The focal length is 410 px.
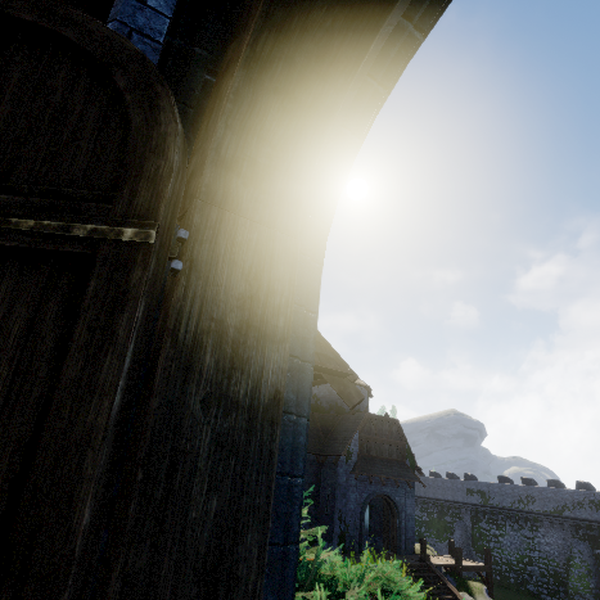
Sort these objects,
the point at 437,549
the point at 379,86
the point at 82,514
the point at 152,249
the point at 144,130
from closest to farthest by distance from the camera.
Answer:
1. the point at 82,514
2. the point at 152,249
3. the point at 144,130
4. the point at 379,86
5. the point at 437,549

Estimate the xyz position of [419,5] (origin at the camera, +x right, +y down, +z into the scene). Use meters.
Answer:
(0.37, -0.91, 1.33)

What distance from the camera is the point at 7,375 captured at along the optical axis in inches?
34.0

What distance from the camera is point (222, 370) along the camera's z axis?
3.49 ft

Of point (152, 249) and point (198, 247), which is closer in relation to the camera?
point (152, 249)

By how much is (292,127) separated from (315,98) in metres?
0.11

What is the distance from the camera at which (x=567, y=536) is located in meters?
41.0

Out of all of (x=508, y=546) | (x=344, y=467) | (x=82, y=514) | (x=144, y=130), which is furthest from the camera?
(x=508, y=546)

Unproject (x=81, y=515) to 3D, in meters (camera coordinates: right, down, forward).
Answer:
(-0.41, 0.40, 0.73)

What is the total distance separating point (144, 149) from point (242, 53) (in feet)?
1.37

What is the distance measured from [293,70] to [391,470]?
102 ft

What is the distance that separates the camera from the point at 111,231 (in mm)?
966

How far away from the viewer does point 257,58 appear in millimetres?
1215

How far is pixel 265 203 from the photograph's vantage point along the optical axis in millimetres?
1300

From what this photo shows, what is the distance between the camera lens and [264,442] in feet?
3.50

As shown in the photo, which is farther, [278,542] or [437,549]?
[437,549]

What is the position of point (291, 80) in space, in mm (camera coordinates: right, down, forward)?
(-33, -665, 1270)

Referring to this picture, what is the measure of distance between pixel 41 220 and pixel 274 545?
3.46ft

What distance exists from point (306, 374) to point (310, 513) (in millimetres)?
30667

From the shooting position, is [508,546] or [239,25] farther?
[508,546]

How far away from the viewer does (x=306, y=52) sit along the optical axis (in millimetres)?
1247

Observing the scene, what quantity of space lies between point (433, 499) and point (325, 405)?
3135 cm

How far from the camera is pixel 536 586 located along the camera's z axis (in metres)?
41.8
